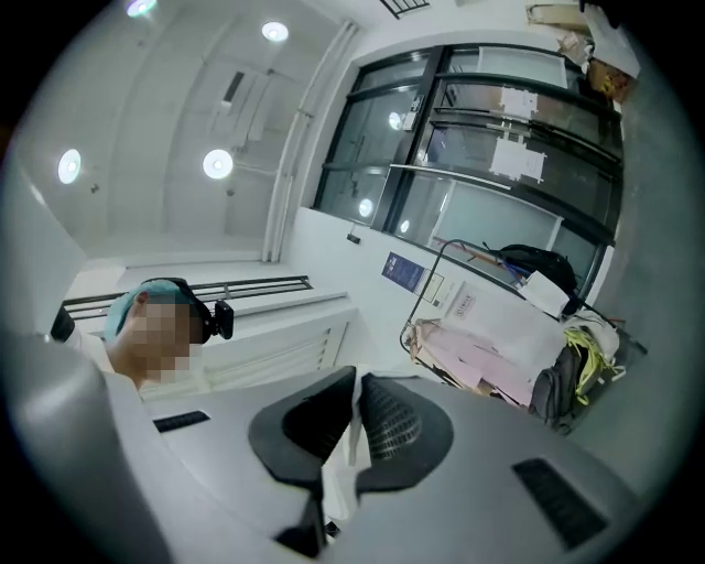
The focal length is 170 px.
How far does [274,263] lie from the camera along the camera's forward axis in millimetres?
3502

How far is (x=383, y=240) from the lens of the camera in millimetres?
1920

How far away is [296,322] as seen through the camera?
5.470ft

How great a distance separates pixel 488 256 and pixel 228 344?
2.300 meters

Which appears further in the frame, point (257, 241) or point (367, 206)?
point (257, 241)

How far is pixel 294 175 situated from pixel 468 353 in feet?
12.724

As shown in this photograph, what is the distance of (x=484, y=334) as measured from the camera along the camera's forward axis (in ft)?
4.282

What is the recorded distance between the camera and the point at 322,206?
10.784 feet

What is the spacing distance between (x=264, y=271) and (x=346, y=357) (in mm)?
2212

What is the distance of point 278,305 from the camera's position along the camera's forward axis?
5.547 ft

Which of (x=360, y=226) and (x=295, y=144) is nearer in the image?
(x=360, y=226)

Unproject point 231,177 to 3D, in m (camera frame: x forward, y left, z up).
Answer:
(2.713, 2.662, 2.262)

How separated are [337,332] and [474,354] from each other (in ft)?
6.308

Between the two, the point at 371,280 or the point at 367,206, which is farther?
the point at 367,206

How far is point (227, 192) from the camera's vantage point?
9.229 ft

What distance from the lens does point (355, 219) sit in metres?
2.709

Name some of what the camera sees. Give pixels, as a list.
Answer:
- glass [468,150]

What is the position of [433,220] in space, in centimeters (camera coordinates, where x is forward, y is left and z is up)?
(189.2, -95.2, 78.1)
